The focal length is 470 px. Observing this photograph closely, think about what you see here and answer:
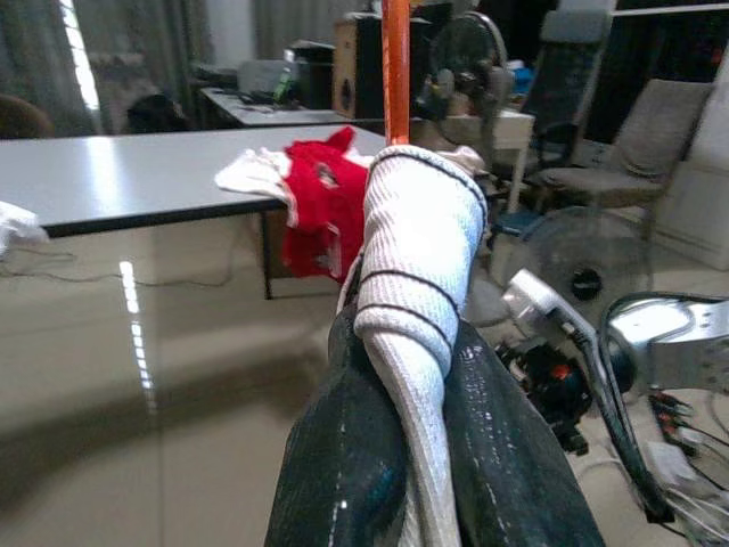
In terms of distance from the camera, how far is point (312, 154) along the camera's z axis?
3.138 ft

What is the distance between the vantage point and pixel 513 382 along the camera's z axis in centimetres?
6.8

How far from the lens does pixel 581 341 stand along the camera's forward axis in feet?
1.022

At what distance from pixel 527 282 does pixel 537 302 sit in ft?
0.066

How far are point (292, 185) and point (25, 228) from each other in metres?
0.405

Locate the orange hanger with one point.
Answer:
(394, 70)

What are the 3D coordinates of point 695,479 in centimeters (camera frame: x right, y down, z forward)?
(78.9, 49.7, 111.4)

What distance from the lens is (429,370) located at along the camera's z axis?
0.204ft

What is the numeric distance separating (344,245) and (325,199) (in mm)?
95

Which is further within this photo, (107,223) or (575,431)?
(107,223)

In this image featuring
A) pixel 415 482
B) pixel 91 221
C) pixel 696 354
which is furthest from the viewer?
pixel 91 221

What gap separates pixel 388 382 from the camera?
0.205 feet

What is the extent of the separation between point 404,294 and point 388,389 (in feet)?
0.043

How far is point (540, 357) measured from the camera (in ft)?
1.076

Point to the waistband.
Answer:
(416,251)

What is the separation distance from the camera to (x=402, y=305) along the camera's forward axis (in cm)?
6.4

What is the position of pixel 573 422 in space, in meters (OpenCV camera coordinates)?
(0.144, 0.105, 0.325)

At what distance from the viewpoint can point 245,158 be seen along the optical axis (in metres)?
0.943

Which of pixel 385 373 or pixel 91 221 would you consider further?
pixel 91 221
